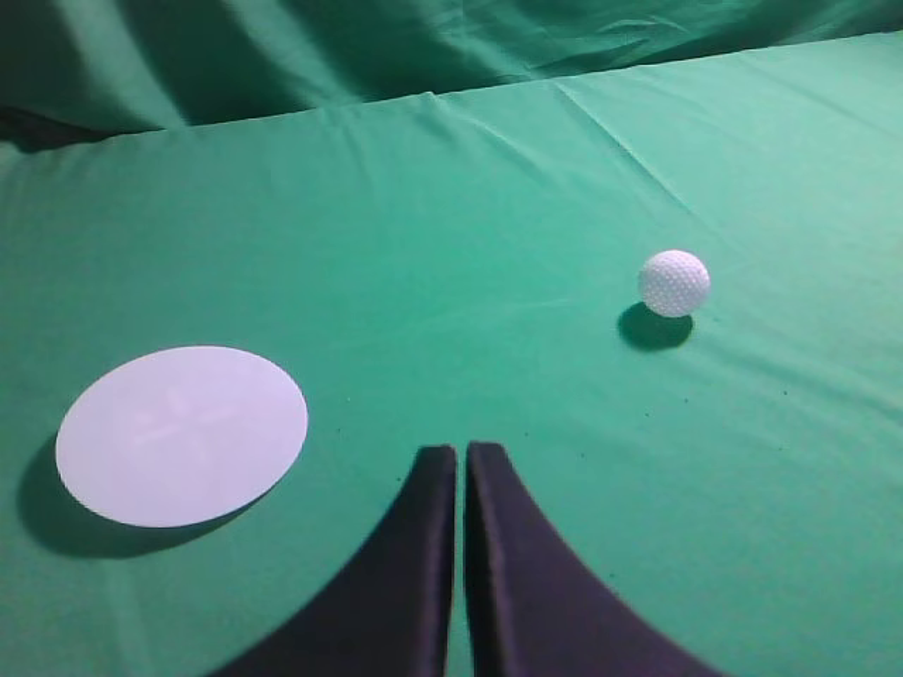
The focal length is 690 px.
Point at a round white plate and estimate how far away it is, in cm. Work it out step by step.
Position in the image: (186, 433)
Opposite edges: (58, 437), (304, 437)
Size in pixels = 304 - 58 = 246 px
Physical size ~ 11.7 cm
Depth = focal length * physical size / size in pixels = 690 * 11.7 / 246 = 32.8 cm
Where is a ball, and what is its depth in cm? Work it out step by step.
Position in the image: (675, 282)
Opposite edges: (675, 250), (675, 316)
Size in pixels = 316 - 250 = 66 px
Physical size ~ 3.8 cm
Depth = focal length * physical size / size in pixels = 690 * 3.8 / 66 = 39.7 cm
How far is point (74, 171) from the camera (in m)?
0.589
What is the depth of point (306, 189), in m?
0.555
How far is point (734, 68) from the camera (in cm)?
73.4
